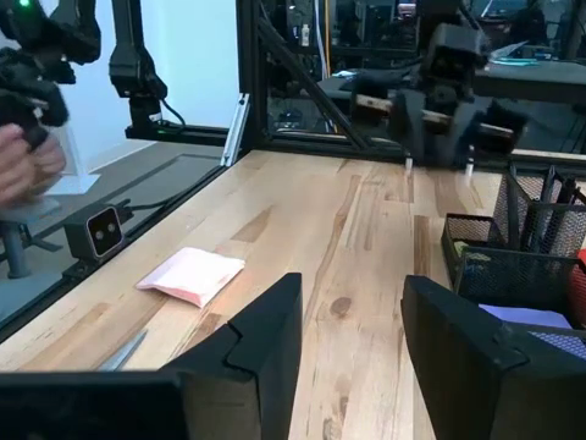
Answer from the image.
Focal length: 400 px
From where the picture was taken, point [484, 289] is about 35.7 cm away.
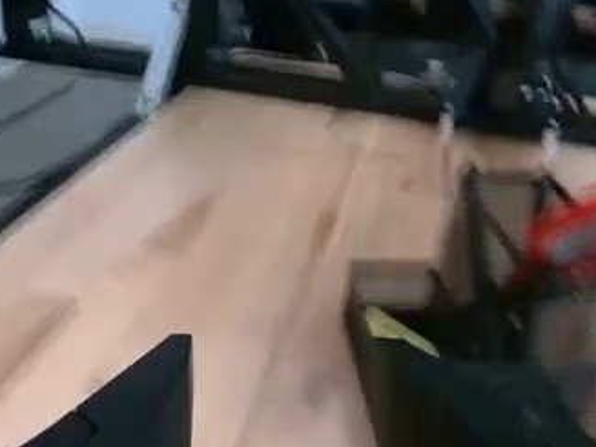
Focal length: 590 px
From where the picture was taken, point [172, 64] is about 67.7 cm away.
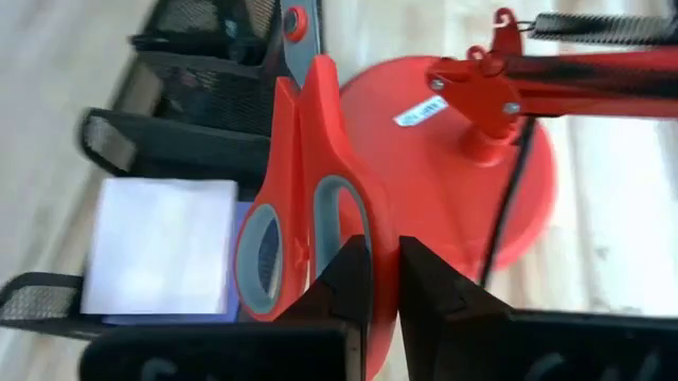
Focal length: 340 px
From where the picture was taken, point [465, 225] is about 18.4 cm away.
